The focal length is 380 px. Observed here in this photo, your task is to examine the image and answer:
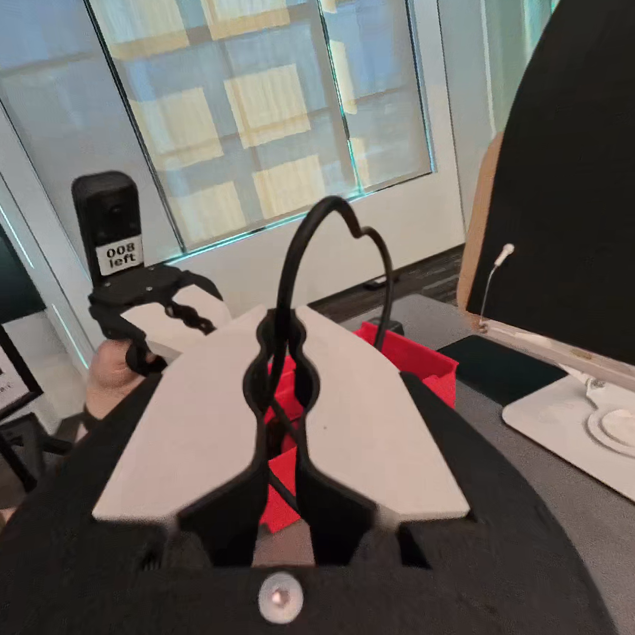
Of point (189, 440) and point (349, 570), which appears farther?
point (189, 440)

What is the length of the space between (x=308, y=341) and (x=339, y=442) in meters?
0.037

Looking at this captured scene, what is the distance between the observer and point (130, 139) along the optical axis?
8.523 feet

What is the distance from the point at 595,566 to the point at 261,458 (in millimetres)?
392

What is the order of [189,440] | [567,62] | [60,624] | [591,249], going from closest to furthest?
[60,624] → [189,440] → [591,249] → [567,62]

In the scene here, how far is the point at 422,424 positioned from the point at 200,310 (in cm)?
22.3

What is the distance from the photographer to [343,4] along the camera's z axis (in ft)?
9.621

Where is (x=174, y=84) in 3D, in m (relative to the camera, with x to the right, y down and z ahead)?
(-0.996, -1.596, 2.626)

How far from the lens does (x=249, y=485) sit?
6.9 cm

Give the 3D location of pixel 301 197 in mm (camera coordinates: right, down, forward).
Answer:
(-145, -956, 3129)

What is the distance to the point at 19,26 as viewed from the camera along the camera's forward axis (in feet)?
7.361

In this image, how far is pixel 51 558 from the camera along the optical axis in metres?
0.054

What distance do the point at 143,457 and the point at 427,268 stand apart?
3.608 metres

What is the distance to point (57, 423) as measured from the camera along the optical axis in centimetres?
255.0

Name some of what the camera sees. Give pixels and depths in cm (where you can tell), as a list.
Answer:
- cable (304,240)
- white base plate (620,457): 41.3 cm
- red bin (423,360): 52.2 cm

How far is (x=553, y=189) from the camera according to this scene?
1.299 ft

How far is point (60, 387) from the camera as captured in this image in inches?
99.55

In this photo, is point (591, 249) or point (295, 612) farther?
point (591, 249)
